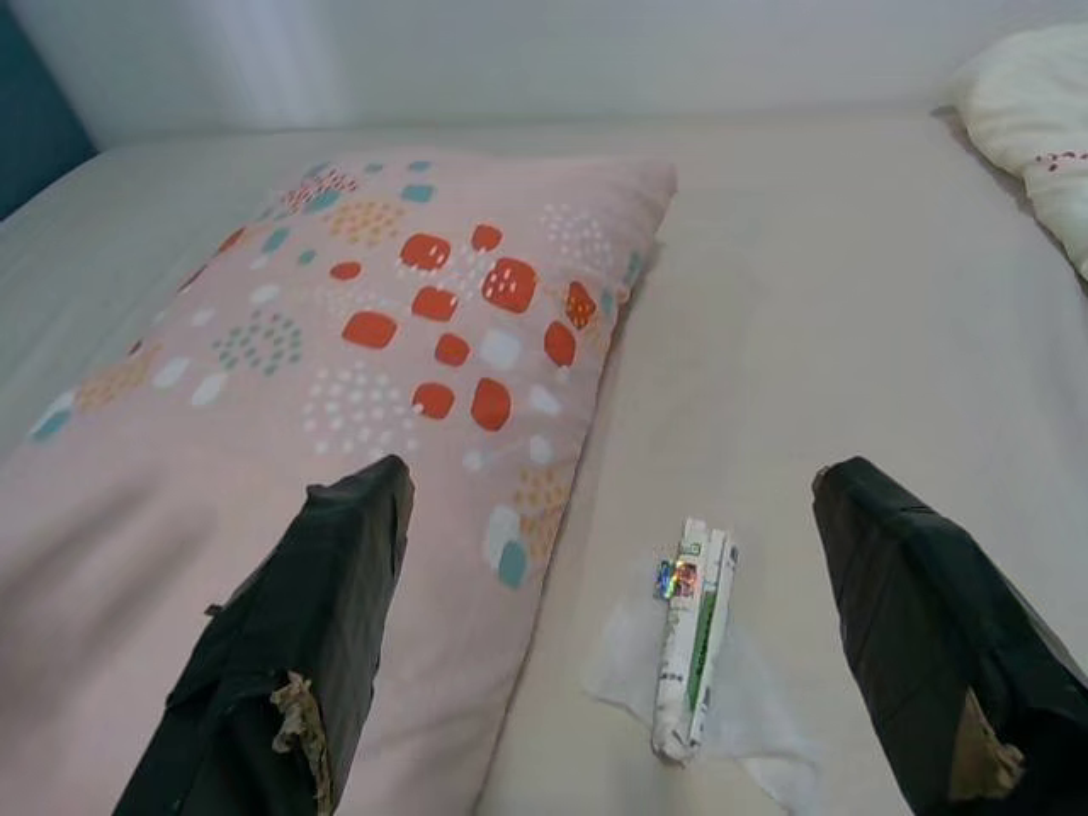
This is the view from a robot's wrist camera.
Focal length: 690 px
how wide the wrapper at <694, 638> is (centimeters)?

3.1 cm.

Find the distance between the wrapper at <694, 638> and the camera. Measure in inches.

15.4 in.

